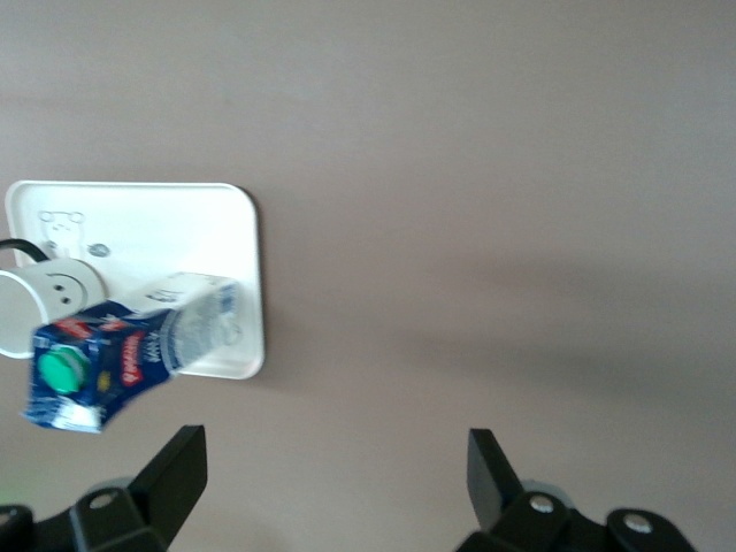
In the pointing direction, the distance still to close between the jaws and the white cup is 29.3 centimeters.
The fingertips would draw even with the green cap after a forward move of 14.6 centimeters.
Laterally, the white cup lies away from the gripper tips by 32.0 centimeters to the left.
From the hand's current position, the green cap is to the left.
